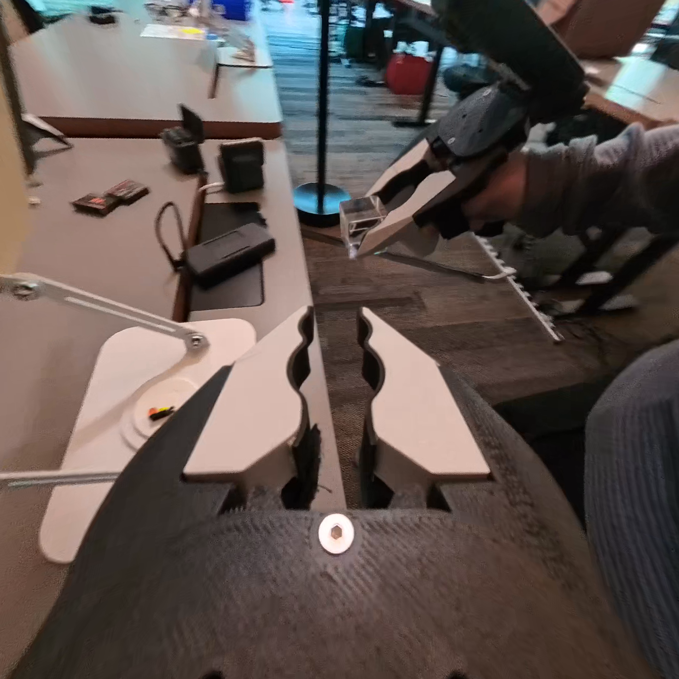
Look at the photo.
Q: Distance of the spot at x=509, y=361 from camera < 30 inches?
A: No
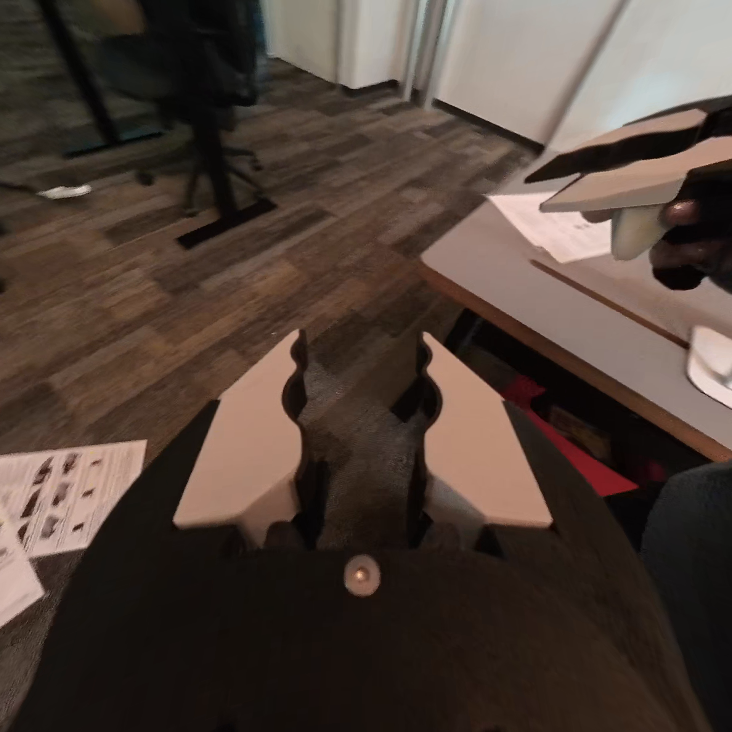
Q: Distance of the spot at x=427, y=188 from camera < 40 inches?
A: No
